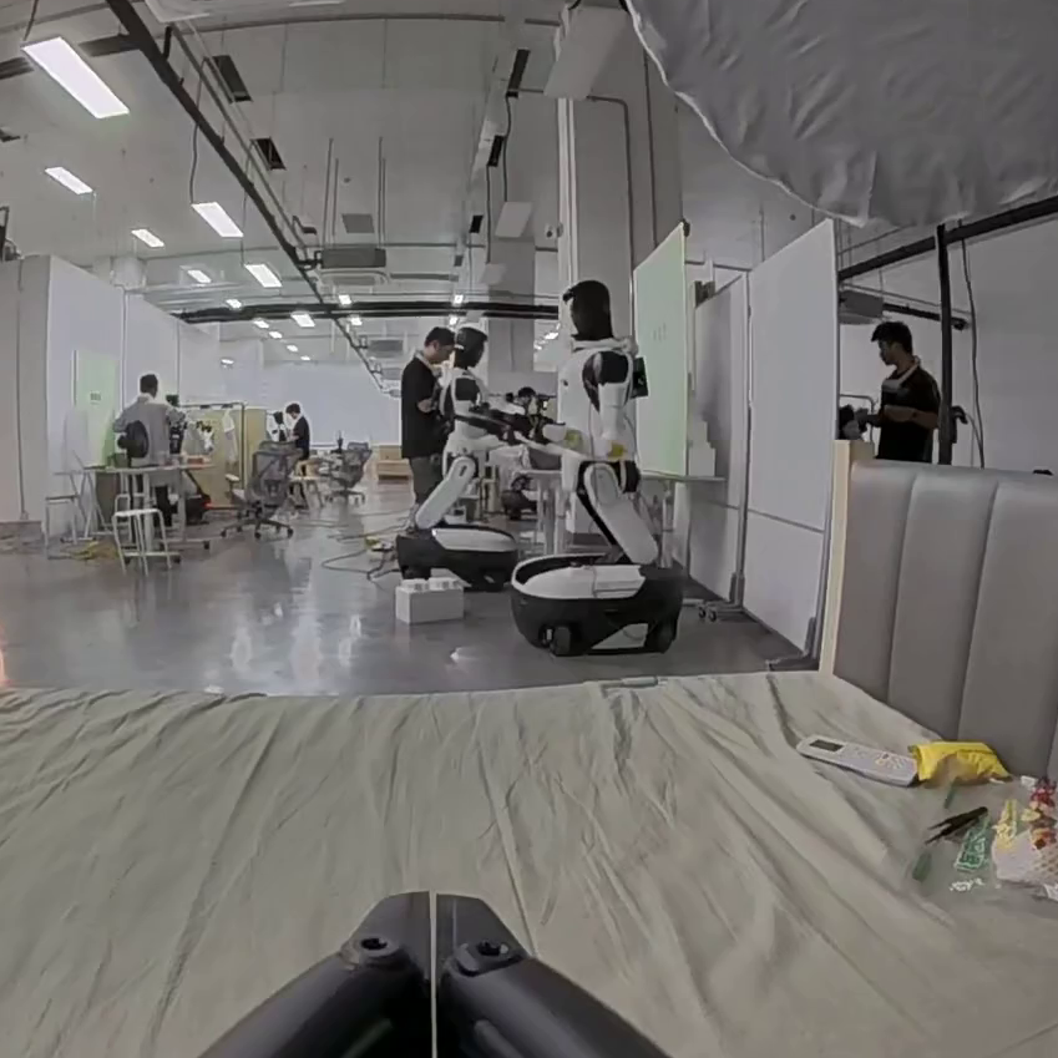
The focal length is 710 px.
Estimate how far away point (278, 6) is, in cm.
278.9
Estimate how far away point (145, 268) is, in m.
6.942
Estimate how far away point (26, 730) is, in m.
0.835
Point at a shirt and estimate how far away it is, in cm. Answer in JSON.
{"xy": [418, 430], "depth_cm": 457.5}
